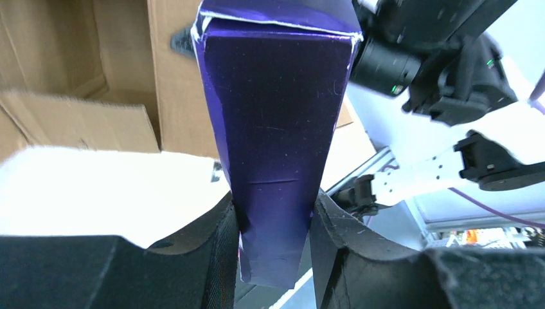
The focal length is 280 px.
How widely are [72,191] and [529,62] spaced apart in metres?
0.89

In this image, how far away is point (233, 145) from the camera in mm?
92

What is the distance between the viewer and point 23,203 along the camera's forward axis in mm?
399

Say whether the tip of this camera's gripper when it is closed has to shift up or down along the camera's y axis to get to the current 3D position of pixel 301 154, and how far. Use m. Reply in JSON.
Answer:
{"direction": "up", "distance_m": 0.019}

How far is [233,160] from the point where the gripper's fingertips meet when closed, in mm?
57

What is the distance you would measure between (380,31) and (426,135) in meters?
0.72

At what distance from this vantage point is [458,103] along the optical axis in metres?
0.22

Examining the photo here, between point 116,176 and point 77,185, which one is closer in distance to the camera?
point 77,185

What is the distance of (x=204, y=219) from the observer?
95 mm

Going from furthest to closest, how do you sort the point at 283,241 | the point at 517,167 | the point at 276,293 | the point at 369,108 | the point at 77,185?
the point at 369,108 > the point at 276,293 > the point at 77,185 > the point at 517,167 > the point at 283,241

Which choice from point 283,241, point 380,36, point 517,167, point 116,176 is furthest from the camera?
point 116,176

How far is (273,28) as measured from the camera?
0.218 feet

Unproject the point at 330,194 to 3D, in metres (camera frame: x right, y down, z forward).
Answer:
(0.138, 0.105, 0.726)

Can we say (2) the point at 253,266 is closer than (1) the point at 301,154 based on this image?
No

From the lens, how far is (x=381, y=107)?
0.89m

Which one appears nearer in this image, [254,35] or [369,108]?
[254,35]

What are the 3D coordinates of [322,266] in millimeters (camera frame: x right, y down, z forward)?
(15, 37, 92)

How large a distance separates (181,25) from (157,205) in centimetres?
34.9

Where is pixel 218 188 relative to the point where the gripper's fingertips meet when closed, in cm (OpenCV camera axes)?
(-11.9, 4.9, 41.8)

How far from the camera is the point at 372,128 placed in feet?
3.06

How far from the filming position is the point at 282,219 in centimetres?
12.2

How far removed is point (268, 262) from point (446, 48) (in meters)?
0.20

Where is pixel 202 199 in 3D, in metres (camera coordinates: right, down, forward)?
(-0.146, 0.087, 0.544)

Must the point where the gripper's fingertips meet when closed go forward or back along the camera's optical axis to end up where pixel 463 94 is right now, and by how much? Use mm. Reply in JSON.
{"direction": "forward", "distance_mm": 68}

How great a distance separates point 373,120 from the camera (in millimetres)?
921

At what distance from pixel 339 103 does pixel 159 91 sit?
0.803ft

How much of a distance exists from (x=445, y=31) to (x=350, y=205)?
0.53 metres
